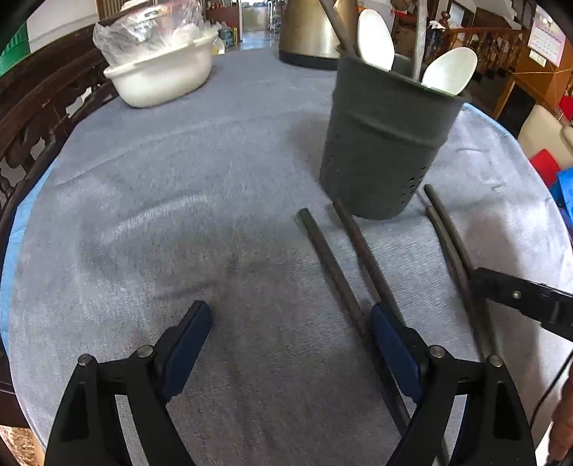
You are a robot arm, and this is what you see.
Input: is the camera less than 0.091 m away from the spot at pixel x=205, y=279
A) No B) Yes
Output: A
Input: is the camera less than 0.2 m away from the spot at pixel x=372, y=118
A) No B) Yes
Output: B
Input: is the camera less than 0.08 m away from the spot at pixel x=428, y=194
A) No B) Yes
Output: A
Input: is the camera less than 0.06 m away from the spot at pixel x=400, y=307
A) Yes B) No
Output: B
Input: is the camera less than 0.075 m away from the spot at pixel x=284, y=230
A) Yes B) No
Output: B
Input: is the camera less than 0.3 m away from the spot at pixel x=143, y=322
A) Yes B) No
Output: A
